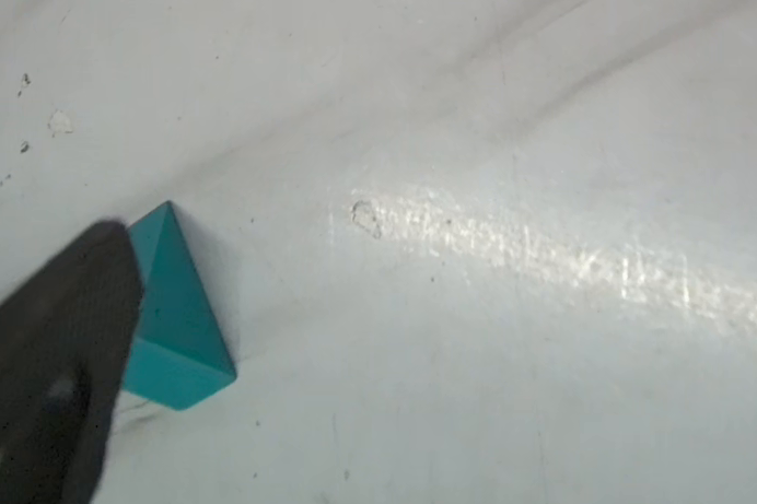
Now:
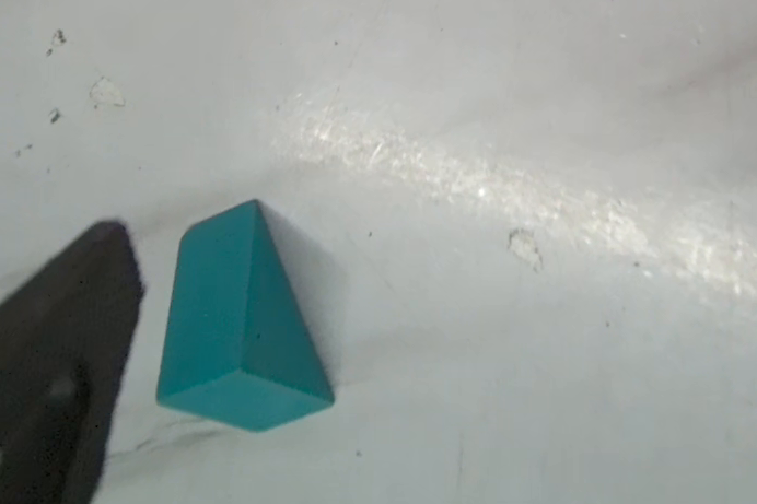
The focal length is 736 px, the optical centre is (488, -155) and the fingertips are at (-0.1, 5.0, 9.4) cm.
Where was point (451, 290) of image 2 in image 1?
[315, 262]
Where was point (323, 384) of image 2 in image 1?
[228, 360]
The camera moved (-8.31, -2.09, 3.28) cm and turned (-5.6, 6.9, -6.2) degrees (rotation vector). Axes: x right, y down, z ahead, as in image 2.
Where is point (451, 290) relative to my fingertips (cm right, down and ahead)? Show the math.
In image 1: (315, 262)
Lens distortion: small
Corrected for the turn = (315, 262) rotated by (5.6, -6.9, 6.2) degrees = (189, 161)
Parallax in x = 189 - 451 = -262 px
Pixels from centre = 189 - 488 = -299 px
Depth = (focal length * move right - pixels from centre * move ahead) / parallax = (736 * (-8.31) - (-299) * 3.28) / (-262) = (-6116.16 - (-980.72)) / (-262) = -5135.44 / (-262) = 19.6 cm
Right of the camera: about -1.0 cm
Down from the camera: about 11.1 cm
Offset = (right, down, depth) - fingertips = (-1.0, 11.1, 19.6) - (-0.1, 5.0, 9.4) = (-0.9, 6.1, 10.2) cm
Between the fingers? no
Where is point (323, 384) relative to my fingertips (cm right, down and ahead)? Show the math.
In image 1: (228, 360)
Lens distortion: small
Corrected for the turn = (228, 360) rotated by (5.6, -6.9, 6.2) degrees = (92, 249)
Parallax in x = 92 - 323 = -231 px
Pixels from centre = 92 - 488 = -396 px
Depth = (focal length * move right - pixels from centre * move ahead) / parallax = (736 * (-8.31) - (-396) * 3.28) / (-231) = (-6116.16 - (-1298.88)) / (-231) = -4817.28 / (-231) = 20.9 cm
Right of the camera: about -4.7 cm
Down from the camera: about 14.4 cm
Offset = (right, down, depth) - fingertips = (-4.7, 14.4, 20.9) - (-0.1, 5.0, 9.4) = (-4.6, 9.4, 11.5) cm
Between the fingers? no
